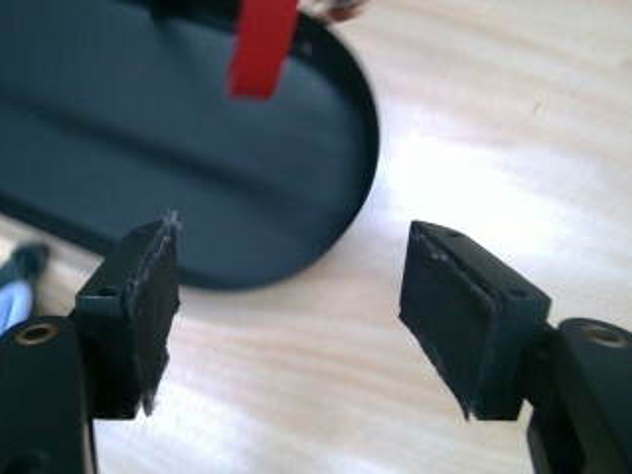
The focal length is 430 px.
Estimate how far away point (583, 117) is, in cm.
22.5
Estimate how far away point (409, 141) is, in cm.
23.1
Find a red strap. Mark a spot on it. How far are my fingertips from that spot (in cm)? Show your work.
Where the fingertips would meet: pixel (289, 261), depth ≈ 11.2 cm
Red strap: pixel (257, 72), depth ≈ 15.6 cm
Ahead = object depth − fingertip depth = 15.6 − 11.2 = 4.4 cm
Right of the fingertips ≈ -0.8 cm
Down from the fingertips ≈ -6.6 cm
Straight-line distance = √(ahead² + right² + down²) = √(4.4² + (-0.8)² + (-6.6)²) = 8.0 cm
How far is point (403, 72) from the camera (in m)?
0.237
